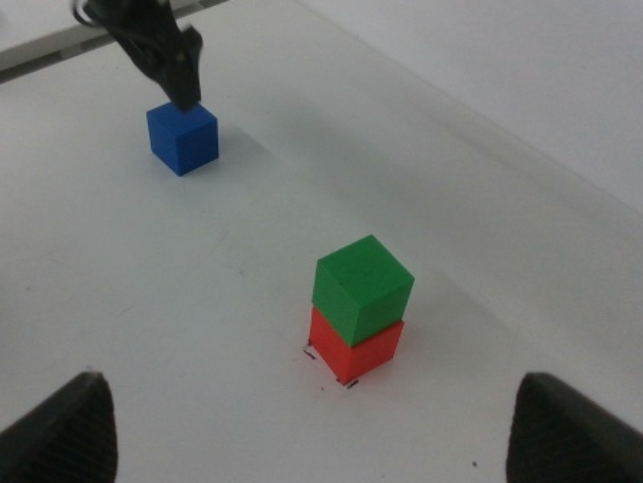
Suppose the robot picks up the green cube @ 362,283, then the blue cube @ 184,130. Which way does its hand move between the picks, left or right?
Left.
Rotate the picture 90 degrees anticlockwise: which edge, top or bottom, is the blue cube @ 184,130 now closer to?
Bottom.
